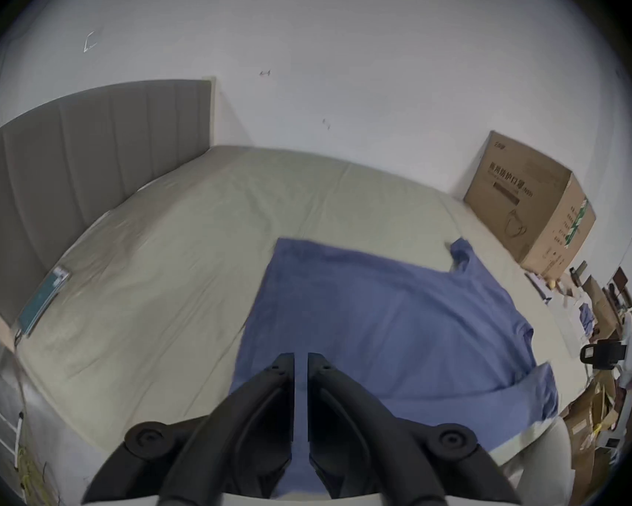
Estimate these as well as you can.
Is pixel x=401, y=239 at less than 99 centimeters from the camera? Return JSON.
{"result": true}

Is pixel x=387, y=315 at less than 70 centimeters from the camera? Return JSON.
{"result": true}

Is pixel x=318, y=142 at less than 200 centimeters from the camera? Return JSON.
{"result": true}

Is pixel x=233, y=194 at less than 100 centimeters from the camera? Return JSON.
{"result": true}

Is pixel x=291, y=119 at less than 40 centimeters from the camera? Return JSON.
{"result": false}

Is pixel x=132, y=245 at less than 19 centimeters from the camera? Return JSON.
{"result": false}

